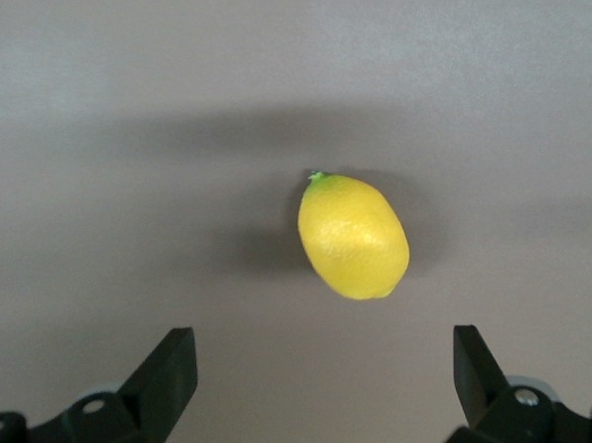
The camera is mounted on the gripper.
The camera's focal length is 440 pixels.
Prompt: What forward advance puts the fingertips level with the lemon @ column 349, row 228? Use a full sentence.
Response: Projected onto the approach axis, the distance from the fingertips to the lemon @ column 349, row 228 comes to 4.3 inches.

